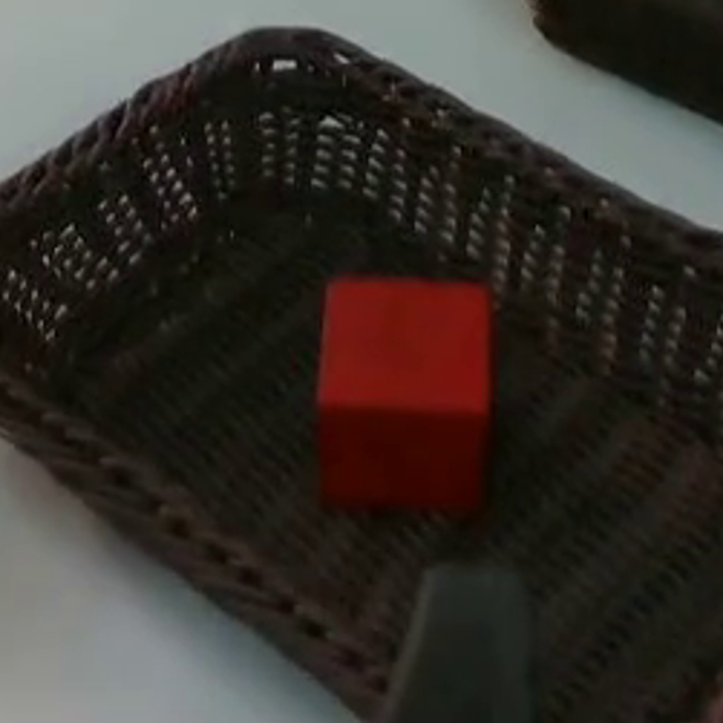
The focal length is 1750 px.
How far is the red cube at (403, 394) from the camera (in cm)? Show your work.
True span ≈ 6.7 cm
Endpoints: (398, 506), (410, 281)
Apparent span = sqrt((410 - 398)^2 + (506 - 281)^2) = 225 px
Depth = focal length * true span / apparent span = 1750 * 6.7 / 225 = 52.1 cm
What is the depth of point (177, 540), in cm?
46.6
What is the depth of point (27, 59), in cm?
72.0
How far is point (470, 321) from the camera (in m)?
0.521
